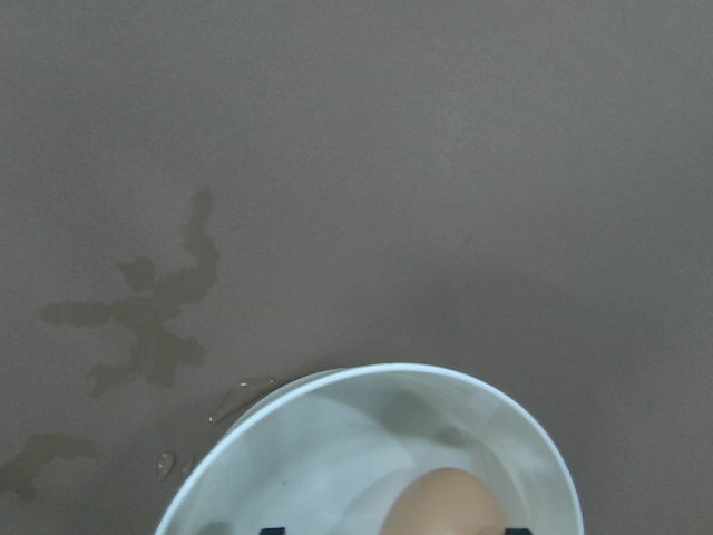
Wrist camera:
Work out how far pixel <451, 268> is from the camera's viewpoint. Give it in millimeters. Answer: 187 mm
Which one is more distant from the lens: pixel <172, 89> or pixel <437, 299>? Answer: Pixel <437, 299>
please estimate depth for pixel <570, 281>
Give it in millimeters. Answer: 202 mm
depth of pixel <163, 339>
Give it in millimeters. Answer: 161 mm
